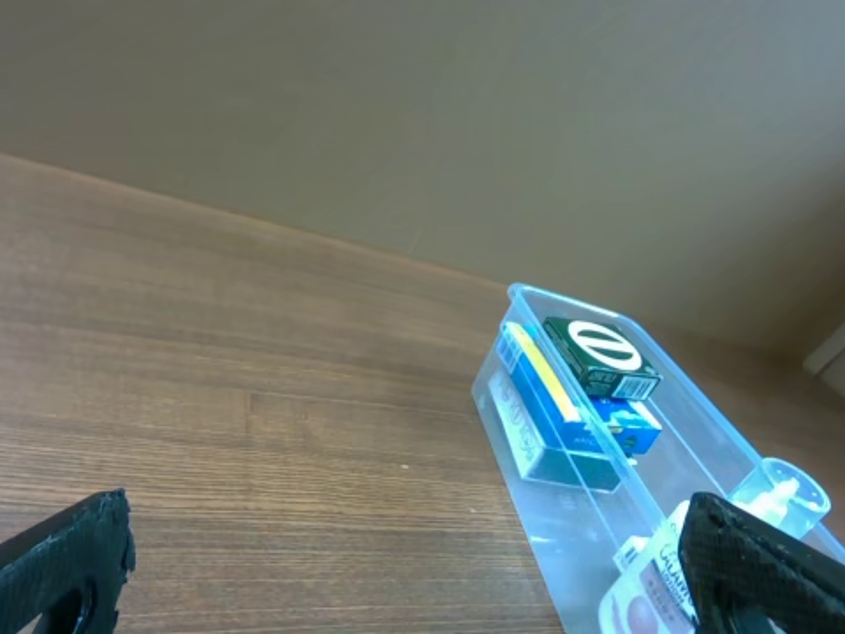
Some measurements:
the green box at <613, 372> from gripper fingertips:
0.317 meters
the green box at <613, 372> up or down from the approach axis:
down
